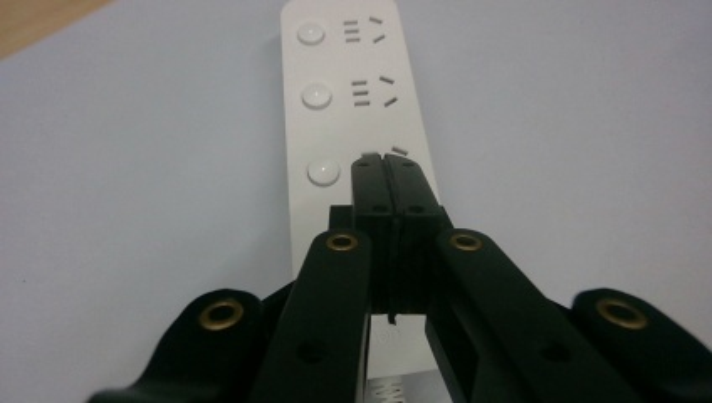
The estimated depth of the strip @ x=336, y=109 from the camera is seven inches.
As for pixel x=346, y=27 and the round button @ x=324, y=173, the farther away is pixel x=346, y=27.
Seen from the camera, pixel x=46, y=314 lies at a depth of seven inches.
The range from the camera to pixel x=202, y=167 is eight inches.
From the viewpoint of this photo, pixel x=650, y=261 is seven inches away.
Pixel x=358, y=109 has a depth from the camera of seven inches.
